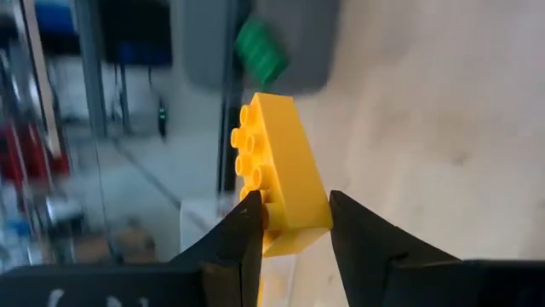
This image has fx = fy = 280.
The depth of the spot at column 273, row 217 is 9.6 cm.
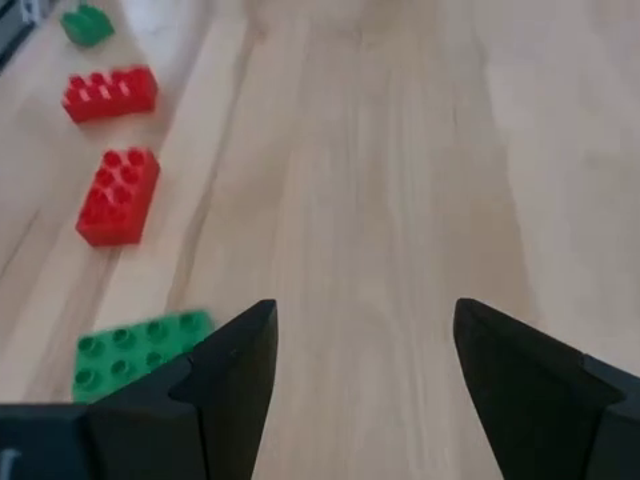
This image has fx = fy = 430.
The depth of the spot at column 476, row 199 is 25.7 cm.
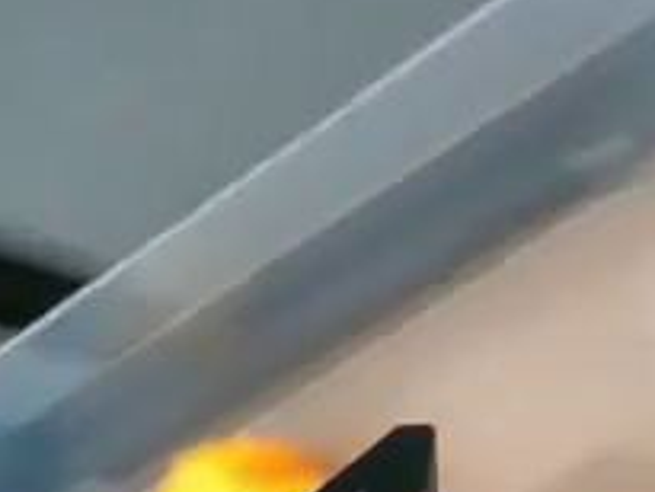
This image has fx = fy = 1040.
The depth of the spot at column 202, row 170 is 127.9 cm.
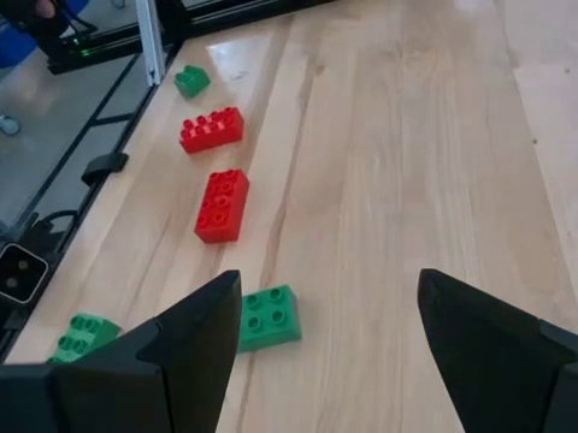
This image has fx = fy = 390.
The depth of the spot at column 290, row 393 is 23.2 cm.
